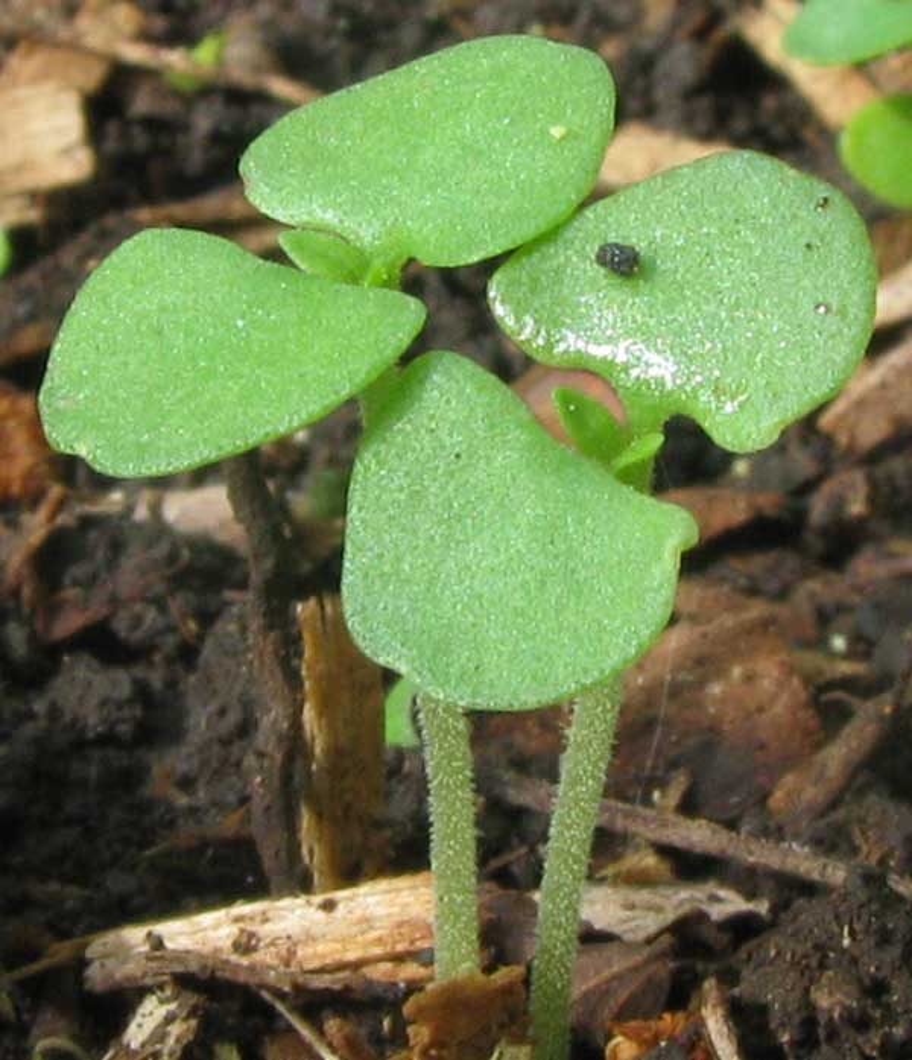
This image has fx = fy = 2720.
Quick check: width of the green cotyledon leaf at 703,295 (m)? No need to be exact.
Close to 0.01 m.
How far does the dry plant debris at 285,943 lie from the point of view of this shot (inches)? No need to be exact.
Roughly 4 in.
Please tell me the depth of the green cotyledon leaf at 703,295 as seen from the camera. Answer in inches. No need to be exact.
3 in.
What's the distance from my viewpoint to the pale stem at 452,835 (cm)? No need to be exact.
It's roughly 8 cm from the lens.
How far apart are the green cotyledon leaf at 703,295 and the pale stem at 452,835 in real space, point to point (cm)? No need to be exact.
~2 cm
